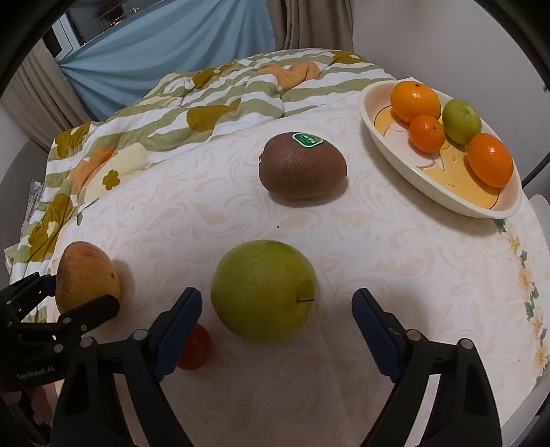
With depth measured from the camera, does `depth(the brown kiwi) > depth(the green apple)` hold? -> Yes.
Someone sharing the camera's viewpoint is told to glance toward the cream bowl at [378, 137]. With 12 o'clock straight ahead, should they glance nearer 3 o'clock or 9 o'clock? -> 3 o'clock.
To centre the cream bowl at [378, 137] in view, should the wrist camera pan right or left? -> Right.
